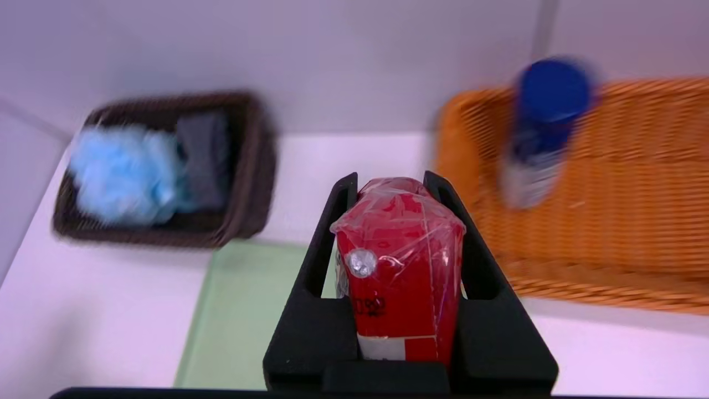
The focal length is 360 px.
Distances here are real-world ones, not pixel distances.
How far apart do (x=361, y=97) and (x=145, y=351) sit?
432 millimetres

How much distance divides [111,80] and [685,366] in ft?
2.35

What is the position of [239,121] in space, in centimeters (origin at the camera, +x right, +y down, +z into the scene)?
(-15.1, -10.4, 46.1)

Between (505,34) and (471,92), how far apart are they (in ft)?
0.23

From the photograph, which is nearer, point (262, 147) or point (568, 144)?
point (568, 144)

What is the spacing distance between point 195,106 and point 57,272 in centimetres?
37.6

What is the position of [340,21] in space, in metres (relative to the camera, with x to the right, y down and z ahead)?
(-0.016, -0.165, 0.327)

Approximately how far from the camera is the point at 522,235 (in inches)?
14.29

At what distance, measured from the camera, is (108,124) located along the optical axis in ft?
1.69

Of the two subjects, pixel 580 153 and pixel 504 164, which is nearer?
pixel 504 164

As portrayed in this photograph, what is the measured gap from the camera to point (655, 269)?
1.066ft

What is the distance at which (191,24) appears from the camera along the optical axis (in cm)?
36.6

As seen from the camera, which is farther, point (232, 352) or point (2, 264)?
point (2, 264)

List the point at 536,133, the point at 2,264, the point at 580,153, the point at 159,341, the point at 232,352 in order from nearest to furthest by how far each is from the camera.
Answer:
1. the point at 536,133
2. the point at 580,153
3. the point at 232,352
4. the point at 159,341
5. the point at 2,264

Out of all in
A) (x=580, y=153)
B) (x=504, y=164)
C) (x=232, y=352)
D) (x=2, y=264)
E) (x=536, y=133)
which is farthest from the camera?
(x=2, y=264)

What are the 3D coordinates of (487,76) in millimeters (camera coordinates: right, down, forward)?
(129, -125, 355)

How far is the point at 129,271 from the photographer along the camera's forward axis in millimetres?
527

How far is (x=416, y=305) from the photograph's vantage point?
0.06 metres

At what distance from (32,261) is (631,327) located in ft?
2.77

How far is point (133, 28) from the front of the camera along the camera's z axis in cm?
38.6

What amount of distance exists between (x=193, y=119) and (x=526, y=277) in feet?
1.39

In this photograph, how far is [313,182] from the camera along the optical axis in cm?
48.2

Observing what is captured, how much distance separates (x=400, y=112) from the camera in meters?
0.44
